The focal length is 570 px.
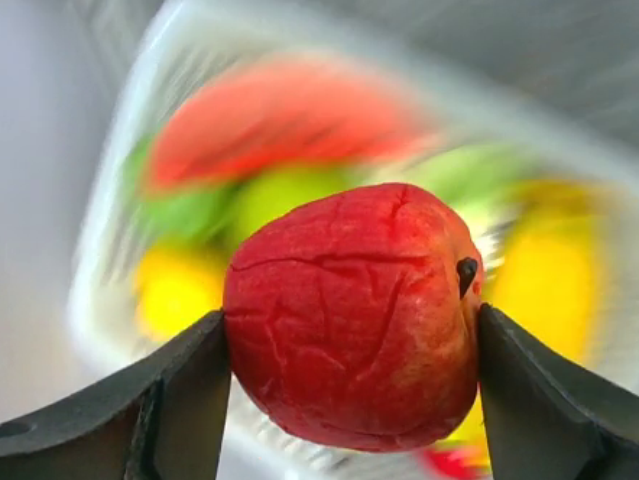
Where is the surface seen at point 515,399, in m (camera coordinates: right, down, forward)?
(0.037, 0.030, 0.105)

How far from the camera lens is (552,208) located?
0.338 meters

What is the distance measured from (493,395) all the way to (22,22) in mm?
542

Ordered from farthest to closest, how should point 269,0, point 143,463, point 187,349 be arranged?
point 269,0, point 187,349, point 143,463

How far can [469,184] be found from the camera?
0.328m

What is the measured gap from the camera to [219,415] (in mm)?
127

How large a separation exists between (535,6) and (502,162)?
0.464ft

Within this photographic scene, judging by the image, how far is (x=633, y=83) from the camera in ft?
1.220

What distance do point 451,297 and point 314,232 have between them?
0.033m

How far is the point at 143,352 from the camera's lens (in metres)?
0.441

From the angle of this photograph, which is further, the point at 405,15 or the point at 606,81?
the point at 405,15

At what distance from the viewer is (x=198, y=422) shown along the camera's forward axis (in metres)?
0.112

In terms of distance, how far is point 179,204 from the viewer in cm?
35.8

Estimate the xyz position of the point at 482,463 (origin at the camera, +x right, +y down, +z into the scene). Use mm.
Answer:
(108, 148, 364)

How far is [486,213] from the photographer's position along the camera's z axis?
335 millimetres

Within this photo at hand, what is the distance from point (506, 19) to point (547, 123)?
7.9 cm

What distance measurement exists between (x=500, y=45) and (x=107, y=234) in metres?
0.314

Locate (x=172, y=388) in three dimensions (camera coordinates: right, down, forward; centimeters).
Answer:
(-2.5, 2.5, 9.7)

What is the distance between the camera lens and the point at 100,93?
0.551 meters

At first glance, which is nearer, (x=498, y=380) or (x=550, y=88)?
(x=498, y=380)

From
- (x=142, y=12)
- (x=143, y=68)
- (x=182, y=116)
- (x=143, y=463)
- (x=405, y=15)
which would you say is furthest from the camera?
(x=142, y=12)

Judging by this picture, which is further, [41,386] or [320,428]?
[41,386]
